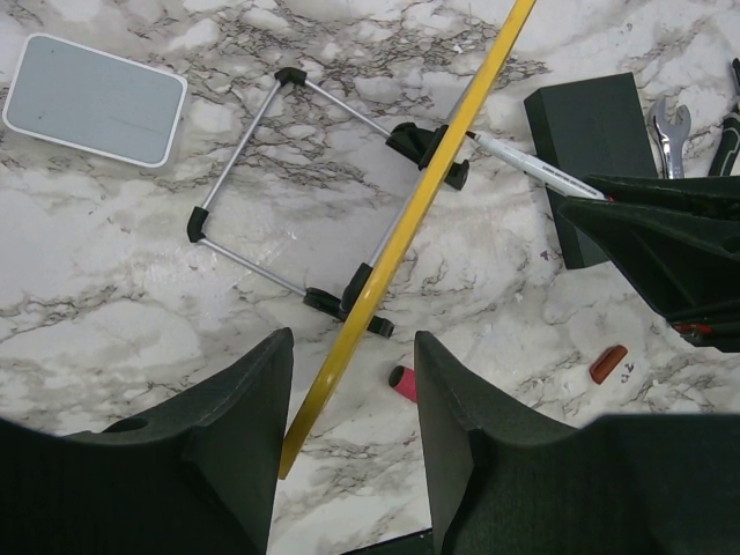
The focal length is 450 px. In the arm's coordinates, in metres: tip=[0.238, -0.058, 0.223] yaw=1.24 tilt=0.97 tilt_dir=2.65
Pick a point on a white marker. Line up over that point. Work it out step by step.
White marker: pixel (533, 167)
Going straight down, the gripper lands at: (353, 340)
Offset right in the image ~ 0.106 m
Offset up in the image ~ 0.086 m
Image right, in the arm's axes = (cos(yaw), sin(yaw)) = (cos(1.24), sin(1.24)) = (0.325, 0.946)
Image up, in the arm's axes = (-sin(yaw), cos(yaw)) = (-0.946, 0.325)
Move = offset right * image right + offset up * image up = 0.106 * (0.325, 0.946) + 0.086 * (-0.946, 0.325) = (-0.047, 0.128) m
Target = tip + move = (0.238, -0.058) + (-0.047, 0.128) = (0.191, 0.070) m
Length of the move = sqrt((-0.047)**2 + 0.128**2) = 0.136 m
Lined up already (within 0.02 m)? 0.136 >= 0.02, so no
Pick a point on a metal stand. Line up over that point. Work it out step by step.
Metal stand: pixel (417, 143)
Going straight down, the gripper lands at: (353, 340)
Offset right in the image ~ 0.089 m
Offset up in the image ~ 0.149 m
Image right, in the arm's axes = (cos(yaw), sin(yaw)) = (cos(1.24), sin(1.24)) = (0.325, 0.946)
Image up, in the arm's axes = (-sin(yaw), cos(yaw)) = (-0.946, 0.325)
Move = offset right * image right + offset up * image up = 0.089 * (0.325, 0.946) + 0.149 * (-0.946, 0.325) = (-0.112, 0.133) m
Target = tip + move = (0.238, -0.058) + (-0.112, 0.133) = (0.126, 0.075) m
Length of the move = sqrt((-0.112)**2 + 0.133**2) = 0.174 m
Lined up already (within 0.02 m)? 0.174 >= 0.02, so no
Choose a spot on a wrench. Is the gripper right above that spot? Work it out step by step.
Wrench: pixel (668, 133)
Going straight down, the gripper lands at: (353, 340)
Offset right in the image ~ 0.346 m
Offset up in the image ~ 0.187 m
Image right, in the arm's axes = (cos(yaw), sin(yaw)) = (cos(1.24), sin(1.24)) = (0.325, 0.946)
Image up, in the arm's axes = (-sin(yaw), cos(yaw)) = (-0.946, 0.325)
Move = offset right * image right + offset up * image up = 0.346 * (0.325, 0.946) + 0.187 * (-0.946, 0.325) = (-0.064, 0.388) m
Target = tip + move = (0.238, -0.058) + (-0.064, 0.388) = (0.174, 0.330) m
Length of the move = sqrt((-0.064)**2 + 0.388**2) = 0.393 m
Lined up (within 0.02 m)? 0.393 >= 0.02, so no
